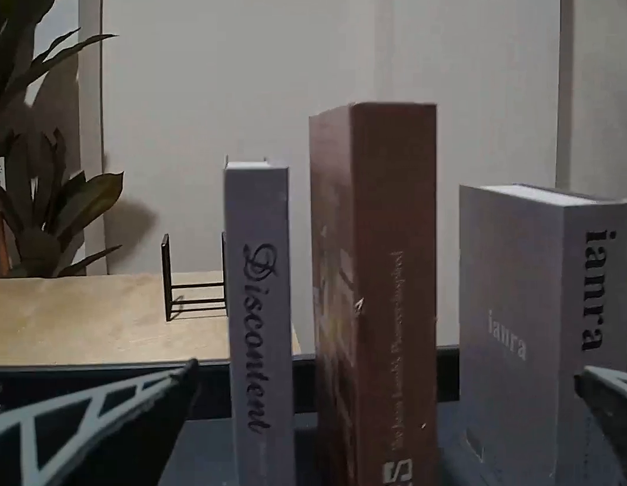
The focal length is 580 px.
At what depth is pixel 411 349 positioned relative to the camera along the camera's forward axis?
278mm

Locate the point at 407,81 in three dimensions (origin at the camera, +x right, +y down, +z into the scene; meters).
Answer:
(0.245, -0.438, 1.511)

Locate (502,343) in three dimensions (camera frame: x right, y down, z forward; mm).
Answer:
(125, 69, 373)

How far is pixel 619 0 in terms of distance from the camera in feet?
5.588

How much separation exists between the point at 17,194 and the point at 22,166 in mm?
66

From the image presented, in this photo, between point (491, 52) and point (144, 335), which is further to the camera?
point (491, 52)

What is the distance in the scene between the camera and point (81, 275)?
1.513m

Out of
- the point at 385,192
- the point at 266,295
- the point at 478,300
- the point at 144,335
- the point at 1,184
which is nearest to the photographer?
the point at 385,192

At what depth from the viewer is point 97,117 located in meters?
1.609

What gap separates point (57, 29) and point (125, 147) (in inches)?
14.70

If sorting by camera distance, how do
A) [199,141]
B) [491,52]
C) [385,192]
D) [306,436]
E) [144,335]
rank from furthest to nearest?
1. [199,141]
2. [491,52]
3. [144,335]
4. [306,436]
5. [385,192]

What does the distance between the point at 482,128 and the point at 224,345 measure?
98.3 cm

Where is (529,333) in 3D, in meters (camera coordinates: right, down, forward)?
(0.128, 0.056, 0.332)

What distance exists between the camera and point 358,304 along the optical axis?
0.884 feet

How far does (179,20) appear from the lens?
1623 millimetres

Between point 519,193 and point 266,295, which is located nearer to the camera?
point 266,295

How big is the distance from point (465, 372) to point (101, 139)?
1.464 meters

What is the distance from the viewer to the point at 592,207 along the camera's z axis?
283mm

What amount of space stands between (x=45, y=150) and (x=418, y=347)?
4.323ft

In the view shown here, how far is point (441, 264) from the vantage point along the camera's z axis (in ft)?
5.257

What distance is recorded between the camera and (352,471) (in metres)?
0.299

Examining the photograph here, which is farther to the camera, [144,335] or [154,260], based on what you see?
[154,260]

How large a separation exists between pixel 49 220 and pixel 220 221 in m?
0.463
